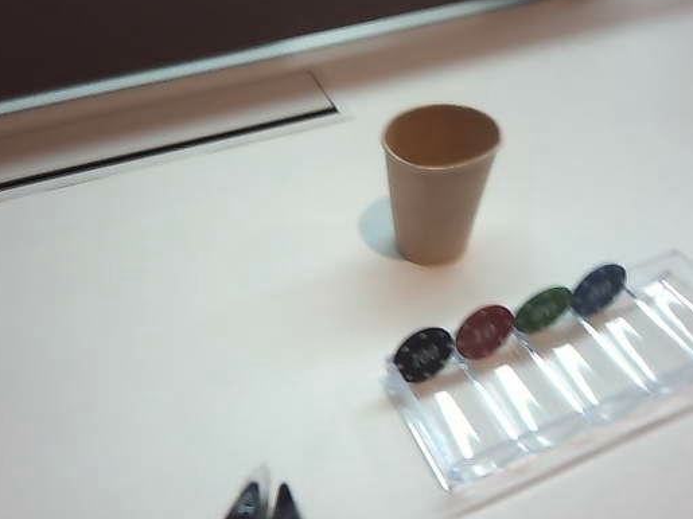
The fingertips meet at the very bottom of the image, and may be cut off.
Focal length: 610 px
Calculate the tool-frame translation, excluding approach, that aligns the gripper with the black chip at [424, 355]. right 6.4 cm, down 13.4 cm
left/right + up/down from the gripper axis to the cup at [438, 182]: right 7.4 cm, down 5.5 cm
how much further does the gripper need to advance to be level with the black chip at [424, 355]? about 21.3 cm
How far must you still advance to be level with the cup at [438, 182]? about 28.0 cm
